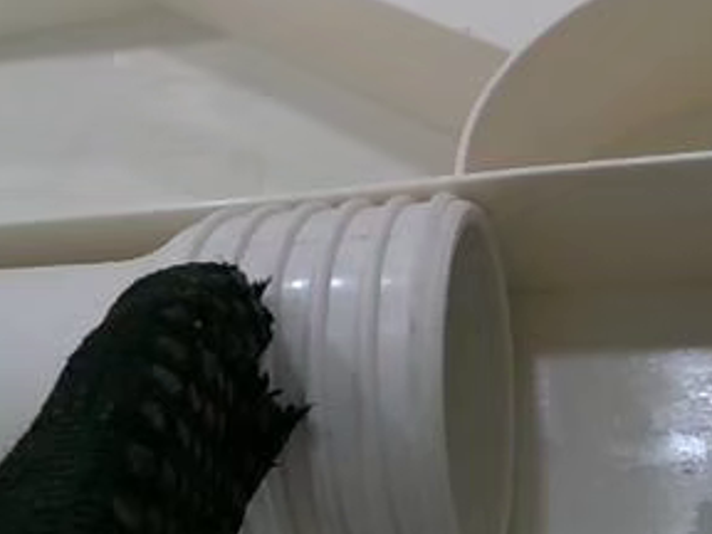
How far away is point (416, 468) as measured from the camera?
9.5cm

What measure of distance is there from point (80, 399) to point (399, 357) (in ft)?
0.106

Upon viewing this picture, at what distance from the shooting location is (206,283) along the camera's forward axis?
9.1 centimetres

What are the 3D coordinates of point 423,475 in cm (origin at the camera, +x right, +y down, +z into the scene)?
(0.7, 2.0, 9.5)

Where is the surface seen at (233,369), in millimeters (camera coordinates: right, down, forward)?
(-10, 9, 86)

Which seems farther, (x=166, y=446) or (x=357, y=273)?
(x=357, y=273)

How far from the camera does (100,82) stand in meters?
0.174

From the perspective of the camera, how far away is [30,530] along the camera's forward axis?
62 millimetres

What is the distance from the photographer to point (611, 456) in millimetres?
116

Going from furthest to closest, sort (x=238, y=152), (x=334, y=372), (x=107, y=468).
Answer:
(x=238, y=152), (x=334, y=372), (x=107, y=468)

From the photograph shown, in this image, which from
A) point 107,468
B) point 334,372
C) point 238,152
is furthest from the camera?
point 238,152

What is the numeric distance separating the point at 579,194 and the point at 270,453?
0.044 meters

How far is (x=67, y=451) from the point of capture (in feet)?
0.222

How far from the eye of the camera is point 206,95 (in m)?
0.164

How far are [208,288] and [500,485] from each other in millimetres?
41

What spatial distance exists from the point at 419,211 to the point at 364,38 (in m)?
0.046

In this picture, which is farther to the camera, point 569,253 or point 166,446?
point 569,253

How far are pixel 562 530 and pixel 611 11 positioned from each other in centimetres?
6.0

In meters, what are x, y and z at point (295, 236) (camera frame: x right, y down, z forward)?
(-0.006, -0.003, 0.107)

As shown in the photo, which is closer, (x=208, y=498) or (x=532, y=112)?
(x=208, y=498)

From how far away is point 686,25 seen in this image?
11.6 centimetres

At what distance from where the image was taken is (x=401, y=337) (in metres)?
0.095
